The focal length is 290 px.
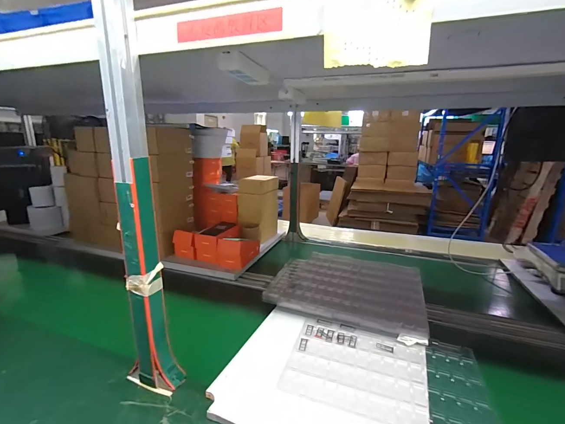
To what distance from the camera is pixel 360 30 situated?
35.2cm

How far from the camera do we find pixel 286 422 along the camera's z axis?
20.31 inches

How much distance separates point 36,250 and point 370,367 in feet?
6.066

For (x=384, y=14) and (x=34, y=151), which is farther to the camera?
(x=34, y=151)

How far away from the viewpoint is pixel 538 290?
3.540 feet

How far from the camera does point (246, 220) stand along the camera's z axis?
133.2 cm

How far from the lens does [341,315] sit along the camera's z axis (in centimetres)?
76.2

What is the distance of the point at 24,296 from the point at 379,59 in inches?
84.60

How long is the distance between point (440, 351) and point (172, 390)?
606 millimetres

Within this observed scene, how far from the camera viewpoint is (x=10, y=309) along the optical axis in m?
1.602

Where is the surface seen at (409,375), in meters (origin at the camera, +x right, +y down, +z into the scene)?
(0.269, 0.346, 0.603)

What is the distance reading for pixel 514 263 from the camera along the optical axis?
1182mm

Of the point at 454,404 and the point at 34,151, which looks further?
the point at 34,151

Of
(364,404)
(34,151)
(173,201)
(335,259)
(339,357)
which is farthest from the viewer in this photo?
(34,151)

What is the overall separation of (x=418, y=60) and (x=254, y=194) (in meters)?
1.036

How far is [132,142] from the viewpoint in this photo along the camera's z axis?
475 mm

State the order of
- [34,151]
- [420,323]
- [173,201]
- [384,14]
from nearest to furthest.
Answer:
1. [384,14]
2. [420,323]
3. [173,201]
4. [34,151]

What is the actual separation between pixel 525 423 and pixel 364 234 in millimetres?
1048

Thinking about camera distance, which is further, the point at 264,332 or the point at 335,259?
the point at 335,259

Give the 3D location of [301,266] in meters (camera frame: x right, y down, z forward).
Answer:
(0.071, 0.200, 1.045)

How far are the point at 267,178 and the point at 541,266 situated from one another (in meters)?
1.125

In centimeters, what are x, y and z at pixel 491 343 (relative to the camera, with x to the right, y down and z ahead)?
(68.8, 43.4, 93.6)

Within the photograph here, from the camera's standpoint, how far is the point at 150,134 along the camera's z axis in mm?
1055
